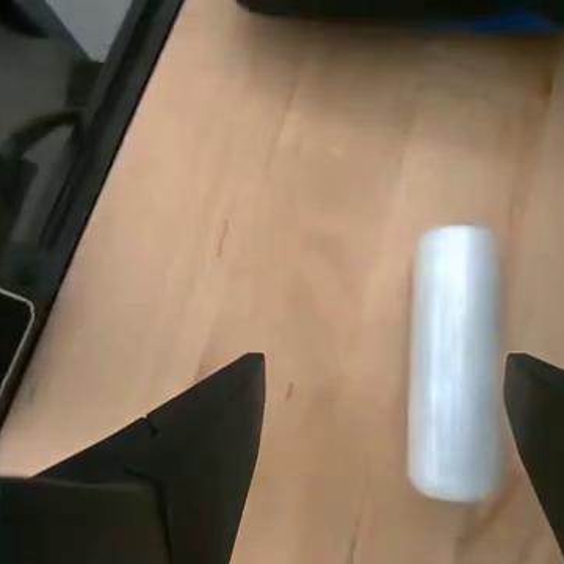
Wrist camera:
The left/right displacement of the white roll relative to the tool tip is 2.0 centimeters to the right.
The approach-axis offset between the TCP and the white roll is 2.9 centimeters.
